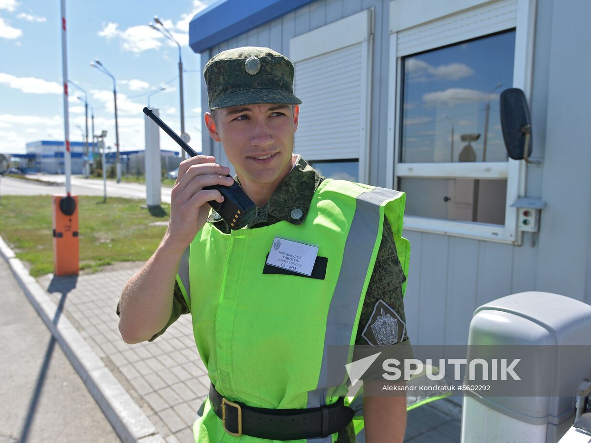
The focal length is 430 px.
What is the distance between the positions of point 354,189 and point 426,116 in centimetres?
246

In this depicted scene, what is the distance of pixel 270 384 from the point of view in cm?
128

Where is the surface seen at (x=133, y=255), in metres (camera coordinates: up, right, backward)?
(-0.70, -3.30, -8.85)

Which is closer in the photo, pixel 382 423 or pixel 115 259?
pixel 382 423

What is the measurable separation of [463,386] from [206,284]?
1067 millimetres

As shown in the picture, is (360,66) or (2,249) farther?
(2,249)

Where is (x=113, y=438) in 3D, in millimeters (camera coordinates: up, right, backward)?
(-1644, -1375, -3292)

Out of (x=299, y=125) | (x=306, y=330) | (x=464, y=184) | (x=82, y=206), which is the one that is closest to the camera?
(x=306, y=330)

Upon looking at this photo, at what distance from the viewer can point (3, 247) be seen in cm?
992

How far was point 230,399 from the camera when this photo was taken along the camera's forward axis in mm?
1368

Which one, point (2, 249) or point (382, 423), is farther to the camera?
point (2, 249)

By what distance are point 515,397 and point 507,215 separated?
168 cm

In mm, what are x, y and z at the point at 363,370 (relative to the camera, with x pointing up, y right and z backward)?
(-436, 201, -1263)

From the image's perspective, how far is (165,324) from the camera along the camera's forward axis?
1488 millimetres

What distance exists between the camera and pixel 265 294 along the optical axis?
128 centimetres

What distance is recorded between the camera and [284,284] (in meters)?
1.26

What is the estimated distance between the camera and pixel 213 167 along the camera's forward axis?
1.25 meters

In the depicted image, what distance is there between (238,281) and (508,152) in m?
2.07

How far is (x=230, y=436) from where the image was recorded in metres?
1.35

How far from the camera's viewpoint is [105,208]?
18.1 metres

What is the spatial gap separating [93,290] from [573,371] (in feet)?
21.7

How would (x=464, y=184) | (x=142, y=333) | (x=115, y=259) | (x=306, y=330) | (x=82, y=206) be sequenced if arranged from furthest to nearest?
(x=82, y=206)
(x=115, y=259)
(x=464, y=184)
(x=142, y=333)
(x=306, y=330)

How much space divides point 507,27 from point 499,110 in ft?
1.86
